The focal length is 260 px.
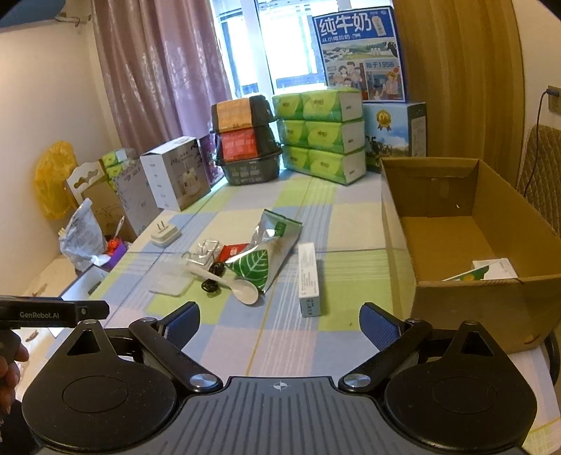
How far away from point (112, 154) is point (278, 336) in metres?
1.57

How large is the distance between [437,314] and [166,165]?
2.257ft

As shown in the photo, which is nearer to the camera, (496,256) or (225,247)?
(496,256)

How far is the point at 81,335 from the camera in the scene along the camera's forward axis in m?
0.07

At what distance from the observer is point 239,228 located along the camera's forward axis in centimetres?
58.9

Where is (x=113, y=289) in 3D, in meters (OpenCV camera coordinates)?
(-0.353, 0.102, 0.477)

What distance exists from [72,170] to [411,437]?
1837 millimetres

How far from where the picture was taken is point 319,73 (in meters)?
1.55

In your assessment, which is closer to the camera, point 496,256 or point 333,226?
point 496,256

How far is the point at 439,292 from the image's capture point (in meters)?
0.18

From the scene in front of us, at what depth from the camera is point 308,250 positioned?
0.42 metres

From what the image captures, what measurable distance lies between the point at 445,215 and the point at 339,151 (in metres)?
0.30

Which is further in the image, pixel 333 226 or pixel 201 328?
pixel 333 226

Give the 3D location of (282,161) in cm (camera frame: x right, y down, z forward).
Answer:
(1.2, -27.5, 86.6)

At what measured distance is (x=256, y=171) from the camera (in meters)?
0.76

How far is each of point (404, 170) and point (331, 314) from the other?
301 mm

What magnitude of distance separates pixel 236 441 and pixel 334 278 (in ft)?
1.25

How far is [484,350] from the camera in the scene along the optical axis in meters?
0.06

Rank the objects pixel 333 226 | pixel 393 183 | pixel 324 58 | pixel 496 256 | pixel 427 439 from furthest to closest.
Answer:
pixel 324 58 → pixel 333 226 → pixel 393 183 → pixel 496 256 → pixel 427 439

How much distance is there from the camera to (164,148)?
0.66m

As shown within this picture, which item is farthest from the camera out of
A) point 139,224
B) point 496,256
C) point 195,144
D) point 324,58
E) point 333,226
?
point 139,224

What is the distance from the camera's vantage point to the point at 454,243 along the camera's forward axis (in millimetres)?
405

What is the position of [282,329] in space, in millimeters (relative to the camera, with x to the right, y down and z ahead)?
(5, 118, 341)
